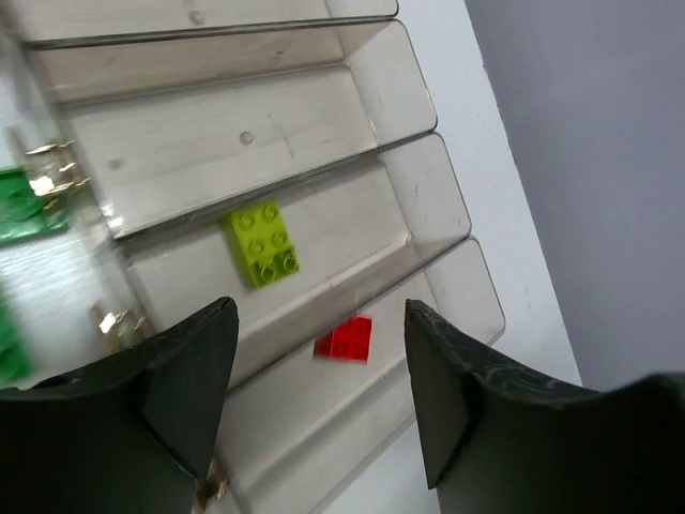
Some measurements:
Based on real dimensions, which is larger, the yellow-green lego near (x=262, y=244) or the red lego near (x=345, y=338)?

the yellow-green lego

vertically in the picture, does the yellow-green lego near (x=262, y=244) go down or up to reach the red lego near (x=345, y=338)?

down

